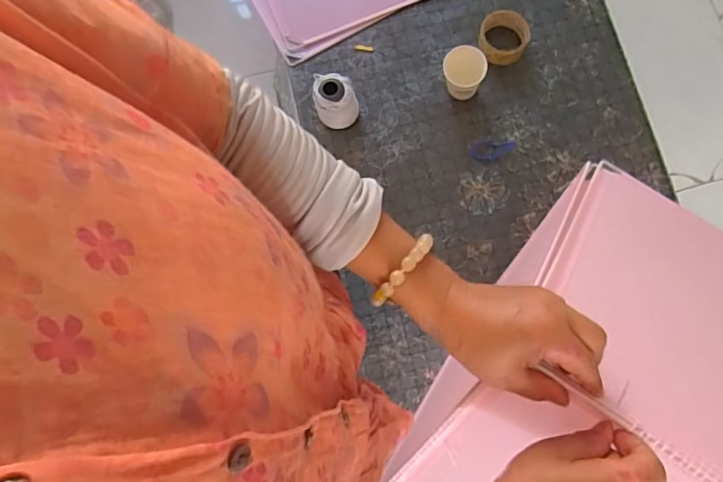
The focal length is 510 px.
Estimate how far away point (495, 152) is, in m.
0.906
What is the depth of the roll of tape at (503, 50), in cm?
92.6
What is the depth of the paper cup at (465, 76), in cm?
88.5
